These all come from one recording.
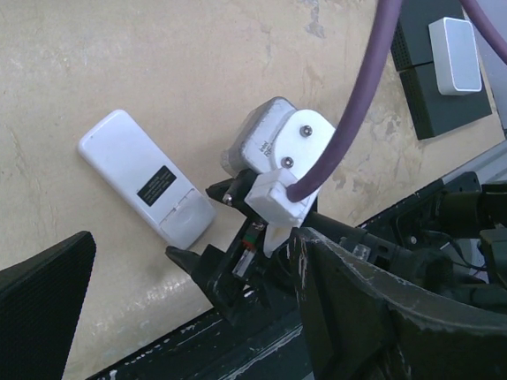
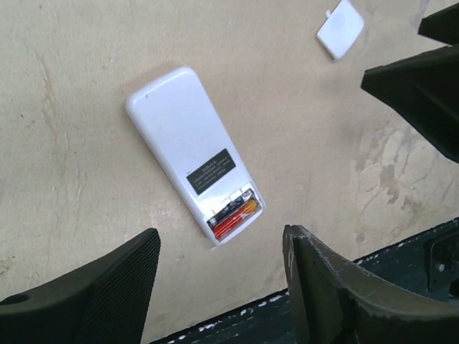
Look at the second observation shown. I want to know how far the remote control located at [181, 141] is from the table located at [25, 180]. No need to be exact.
About 10cm apart.
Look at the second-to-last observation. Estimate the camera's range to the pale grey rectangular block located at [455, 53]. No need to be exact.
Estimated at 52cm.
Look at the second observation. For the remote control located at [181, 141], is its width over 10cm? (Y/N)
N.
